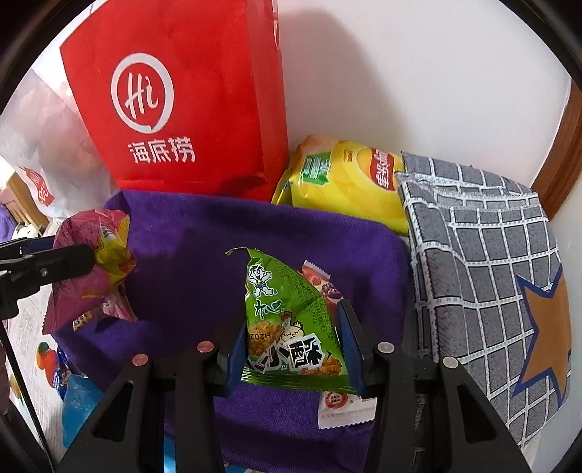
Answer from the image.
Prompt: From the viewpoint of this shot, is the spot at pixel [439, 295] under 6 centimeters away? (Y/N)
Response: N

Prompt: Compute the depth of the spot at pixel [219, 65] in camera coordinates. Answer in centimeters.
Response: 10.7

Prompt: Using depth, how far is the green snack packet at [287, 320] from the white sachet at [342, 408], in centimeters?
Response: 6.8

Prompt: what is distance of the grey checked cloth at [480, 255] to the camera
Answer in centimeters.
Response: 17.2

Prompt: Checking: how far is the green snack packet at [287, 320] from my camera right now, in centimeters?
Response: 9.5

